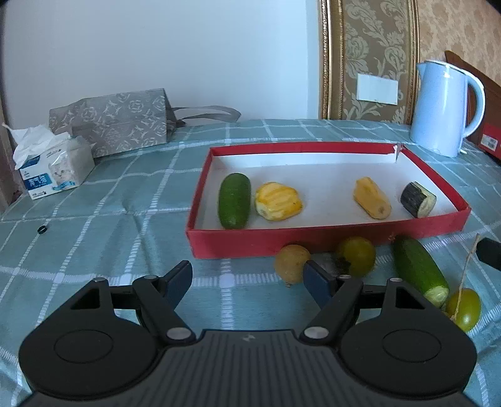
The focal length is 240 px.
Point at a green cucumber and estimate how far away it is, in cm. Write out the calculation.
Position in the image: (234, 200)
Edges: (217, 200), (250, 201)
Size in pixels = √((250 - 217)² + (201 - 200)²) = 33 px
Actual size ≈ 3.2 cm
Depth = focal length · actual size / size in pixels = 240 · 3.2 / 33 = 23.3 cm
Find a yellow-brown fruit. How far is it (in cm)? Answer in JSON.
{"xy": [291, 263], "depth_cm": 16.1}
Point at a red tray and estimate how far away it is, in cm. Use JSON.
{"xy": [325, 238], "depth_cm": 18.4}
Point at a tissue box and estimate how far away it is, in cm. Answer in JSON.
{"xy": [53, 169], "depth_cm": 29.2}
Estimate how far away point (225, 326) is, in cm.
14.7
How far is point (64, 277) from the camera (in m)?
0.175
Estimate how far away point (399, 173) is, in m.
0.312
